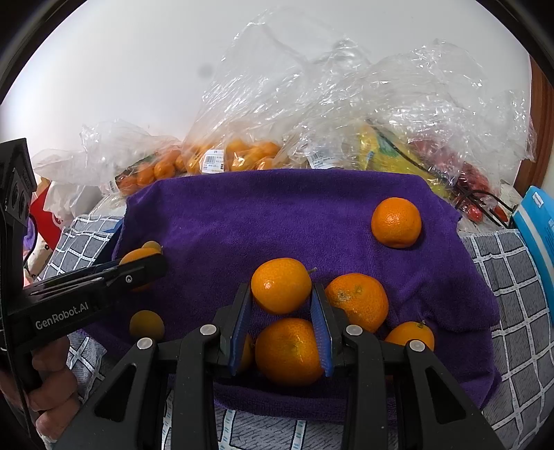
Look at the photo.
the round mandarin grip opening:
3 centimetres
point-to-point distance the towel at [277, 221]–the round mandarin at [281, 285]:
11 centimetres
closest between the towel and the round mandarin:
the round mandarin
